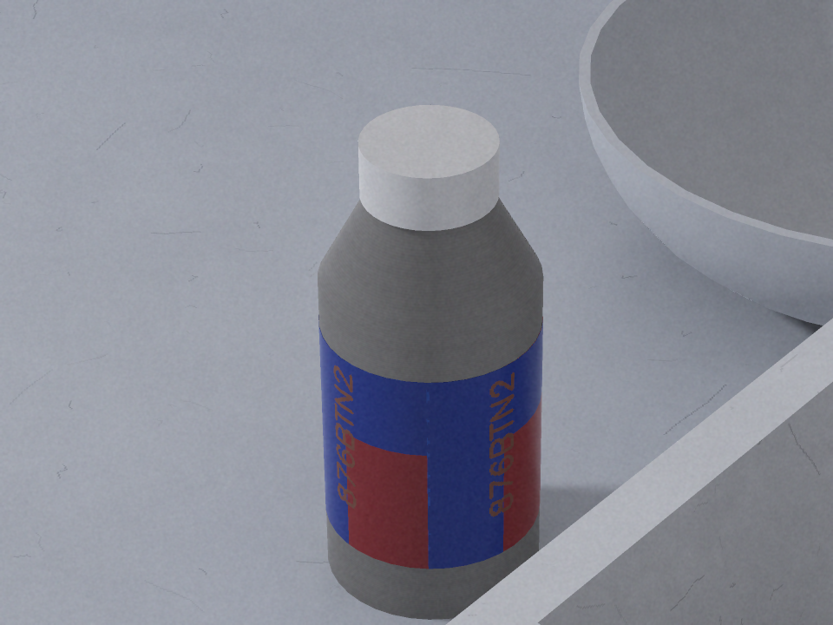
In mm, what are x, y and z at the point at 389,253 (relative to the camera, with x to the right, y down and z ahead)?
(-6, -13, 600)

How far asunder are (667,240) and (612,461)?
0.200 ft

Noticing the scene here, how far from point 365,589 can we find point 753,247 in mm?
128

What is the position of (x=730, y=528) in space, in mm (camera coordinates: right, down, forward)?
(56, 38, 504)

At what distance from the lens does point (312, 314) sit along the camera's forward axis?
0.74m

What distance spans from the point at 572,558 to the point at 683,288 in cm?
28.6

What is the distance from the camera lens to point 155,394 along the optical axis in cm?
71.7

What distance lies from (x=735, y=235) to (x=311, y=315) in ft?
0.40

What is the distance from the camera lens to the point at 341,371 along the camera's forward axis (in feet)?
2.02

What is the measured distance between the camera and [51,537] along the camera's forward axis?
2.198ft

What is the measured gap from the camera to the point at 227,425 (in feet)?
2.31

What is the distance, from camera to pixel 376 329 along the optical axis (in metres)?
0.60

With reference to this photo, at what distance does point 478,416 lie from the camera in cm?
61.4

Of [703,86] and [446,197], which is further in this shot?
[703,86]

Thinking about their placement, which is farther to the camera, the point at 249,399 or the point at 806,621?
the point at 249,399

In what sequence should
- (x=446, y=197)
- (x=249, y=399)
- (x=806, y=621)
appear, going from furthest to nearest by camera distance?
1. (x=249, y=399)
2. (x=446, y=197)
3. (x=806, y=621)

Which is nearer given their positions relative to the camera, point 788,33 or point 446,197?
point 446,197

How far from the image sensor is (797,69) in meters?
0.81

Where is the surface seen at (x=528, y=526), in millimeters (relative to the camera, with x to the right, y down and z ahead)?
(25, 49, 645)

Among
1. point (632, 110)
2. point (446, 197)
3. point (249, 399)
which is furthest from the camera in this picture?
point (632, 110)

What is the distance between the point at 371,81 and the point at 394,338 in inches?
10.03

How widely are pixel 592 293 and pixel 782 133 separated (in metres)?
0.09

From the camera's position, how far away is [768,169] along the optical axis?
792 mm
